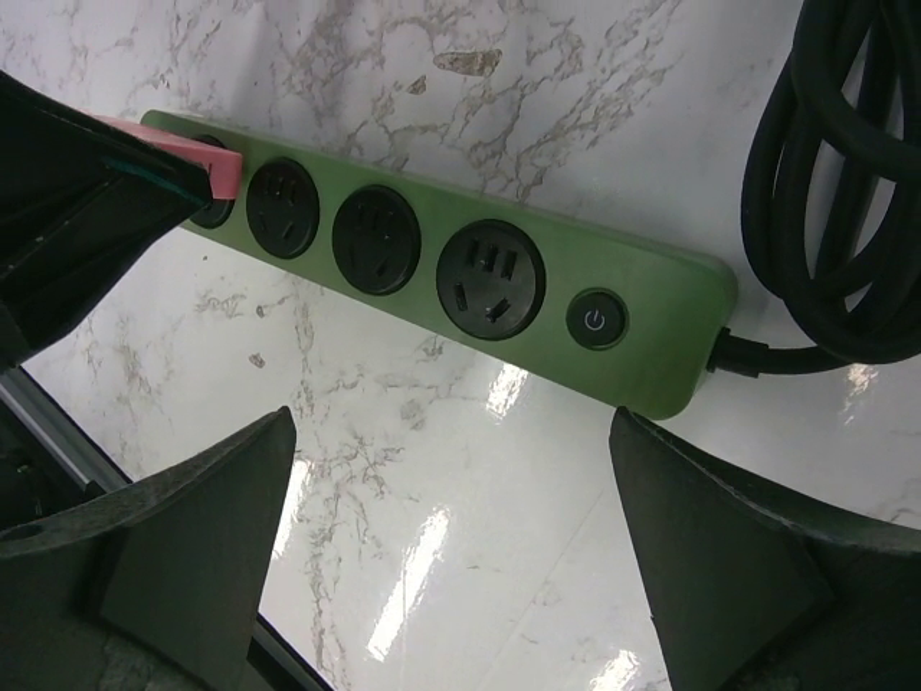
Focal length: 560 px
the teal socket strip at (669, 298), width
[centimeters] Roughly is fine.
approximately 5 cm

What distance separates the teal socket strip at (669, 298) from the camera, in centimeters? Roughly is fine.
approximately 15 cm

